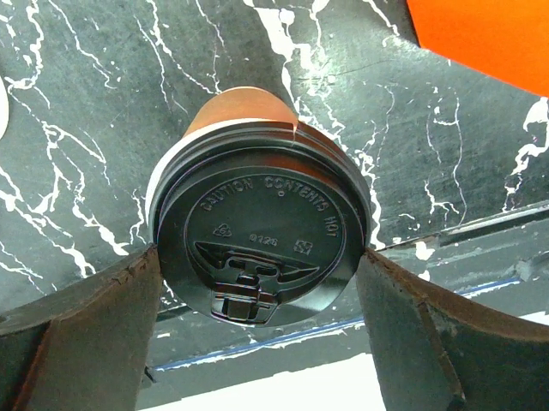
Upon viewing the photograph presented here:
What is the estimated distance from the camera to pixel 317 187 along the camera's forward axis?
0.406ft

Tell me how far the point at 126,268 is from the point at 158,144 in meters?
0.139

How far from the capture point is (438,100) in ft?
0.773

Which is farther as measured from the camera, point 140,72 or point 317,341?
point 317,341

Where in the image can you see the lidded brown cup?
(241, 106)

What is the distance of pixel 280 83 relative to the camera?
0.723ft

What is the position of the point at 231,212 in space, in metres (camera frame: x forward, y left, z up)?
(0.130, 0.015, -0.003)

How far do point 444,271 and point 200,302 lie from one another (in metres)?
0.251

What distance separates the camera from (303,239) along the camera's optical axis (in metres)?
0.137

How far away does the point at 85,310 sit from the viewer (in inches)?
3.23

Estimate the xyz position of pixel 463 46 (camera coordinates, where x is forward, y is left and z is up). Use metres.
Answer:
(0.166, -0.084, 0.070)

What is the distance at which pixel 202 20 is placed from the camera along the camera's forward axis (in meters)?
0.198

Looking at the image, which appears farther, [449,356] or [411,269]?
[411,269]

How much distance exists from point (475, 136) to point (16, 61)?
0.935 ft

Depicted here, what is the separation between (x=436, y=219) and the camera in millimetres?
289

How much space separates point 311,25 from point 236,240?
0.135 meters

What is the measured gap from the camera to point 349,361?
0.384m

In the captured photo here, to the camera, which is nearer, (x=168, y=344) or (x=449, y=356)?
(x=449, y=356)
